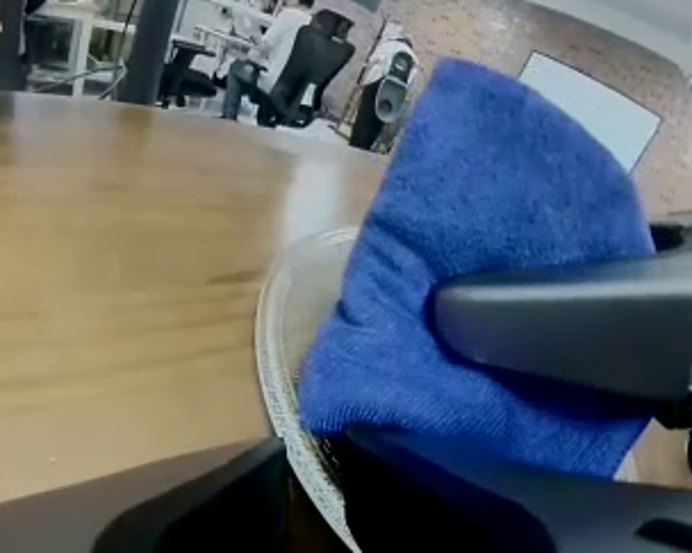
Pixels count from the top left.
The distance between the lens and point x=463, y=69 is 10 centimetres.
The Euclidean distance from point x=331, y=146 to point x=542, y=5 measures 414 centimetres.
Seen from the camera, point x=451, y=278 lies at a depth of 11 centimetres.
